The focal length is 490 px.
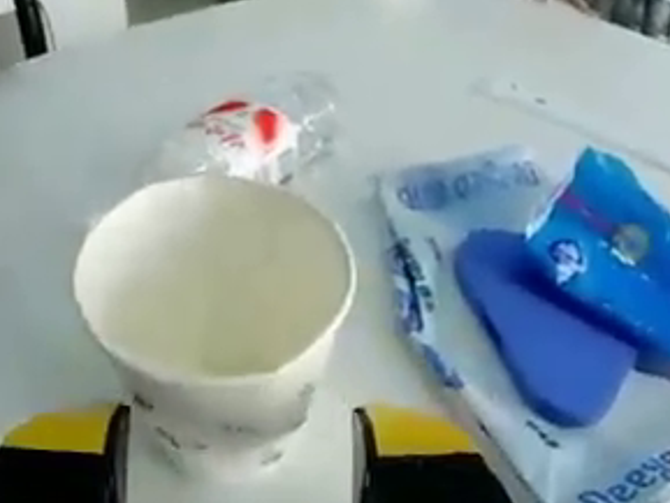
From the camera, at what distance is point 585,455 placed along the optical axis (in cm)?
15.1

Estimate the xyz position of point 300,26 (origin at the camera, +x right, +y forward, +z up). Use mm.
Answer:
(-36, 571, 282)

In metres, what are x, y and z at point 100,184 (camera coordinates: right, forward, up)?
(-0.146, 0.279, 0.041)

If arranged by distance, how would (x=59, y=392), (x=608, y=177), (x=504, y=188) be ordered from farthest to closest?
(x=504, y=188)
(x=608, y=177)
(x=59, y=392)

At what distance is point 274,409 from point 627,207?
0.19 m

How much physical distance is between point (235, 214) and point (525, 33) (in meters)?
0.64

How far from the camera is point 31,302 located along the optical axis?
198 millimetres

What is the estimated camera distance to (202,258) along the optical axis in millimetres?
146

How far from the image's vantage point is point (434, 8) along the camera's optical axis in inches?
27.52

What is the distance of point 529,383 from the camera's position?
0.580 ft

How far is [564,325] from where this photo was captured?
7.67 inches

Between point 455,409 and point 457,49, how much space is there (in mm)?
460

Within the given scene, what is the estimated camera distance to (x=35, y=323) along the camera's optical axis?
189 millimetres

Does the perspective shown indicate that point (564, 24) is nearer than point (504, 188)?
No

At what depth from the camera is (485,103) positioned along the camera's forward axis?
0.40 meters

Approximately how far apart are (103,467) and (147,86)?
40.4cm

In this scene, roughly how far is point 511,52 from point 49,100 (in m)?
0.52

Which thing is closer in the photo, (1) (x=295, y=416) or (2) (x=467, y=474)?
(2) (x=467, y=474)

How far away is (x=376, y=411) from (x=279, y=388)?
0.03 metres

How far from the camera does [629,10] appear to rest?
6.464 feet

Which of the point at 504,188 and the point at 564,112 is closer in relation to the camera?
the point at 504,188

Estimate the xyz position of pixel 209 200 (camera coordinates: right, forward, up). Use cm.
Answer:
(-3.7, 14.0, 1.5)

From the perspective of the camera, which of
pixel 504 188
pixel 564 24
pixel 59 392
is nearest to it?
pixel 59 392
